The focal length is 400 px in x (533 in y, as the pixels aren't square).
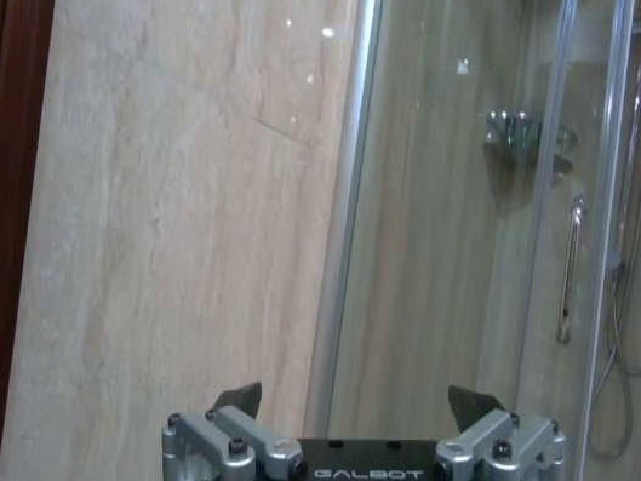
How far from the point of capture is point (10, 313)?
44.4 centimetres

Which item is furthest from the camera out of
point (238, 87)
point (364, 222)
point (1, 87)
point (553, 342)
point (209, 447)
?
point (364, 222)

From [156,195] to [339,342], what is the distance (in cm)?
38.8

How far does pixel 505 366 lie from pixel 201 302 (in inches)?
18.25

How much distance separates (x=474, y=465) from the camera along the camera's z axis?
0.404ft

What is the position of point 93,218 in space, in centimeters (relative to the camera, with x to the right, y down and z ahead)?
(-28.8, -2.0, 51.4)

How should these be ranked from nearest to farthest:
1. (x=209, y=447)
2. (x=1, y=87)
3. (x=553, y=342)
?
(x=209, y=447)
(x=1, y=87)
(x=553, y=342)

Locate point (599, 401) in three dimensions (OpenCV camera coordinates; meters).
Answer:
(0.796, 0.345, 1.068)

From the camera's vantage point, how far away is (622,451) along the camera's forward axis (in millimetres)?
1017

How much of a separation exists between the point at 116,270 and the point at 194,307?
11.9cm

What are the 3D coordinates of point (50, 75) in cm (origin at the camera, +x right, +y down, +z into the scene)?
(-31.4, -14.3, 47.8)

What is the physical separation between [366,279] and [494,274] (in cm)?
24.0

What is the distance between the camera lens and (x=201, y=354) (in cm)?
62.2

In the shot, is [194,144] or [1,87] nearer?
[1,87]

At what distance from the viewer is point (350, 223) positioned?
783mm

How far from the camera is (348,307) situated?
2.512 feet

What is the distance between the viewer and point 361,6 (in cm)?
81.9

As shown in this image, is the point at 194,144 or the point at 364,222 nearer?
the point at 194,144

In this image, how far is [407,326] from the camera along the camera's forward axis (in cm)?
67.5

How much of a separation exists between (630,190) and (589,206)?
776 millimetres

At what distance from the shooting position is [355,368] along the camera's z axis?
735mm

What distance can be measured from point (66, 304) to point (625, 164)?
1309 mm
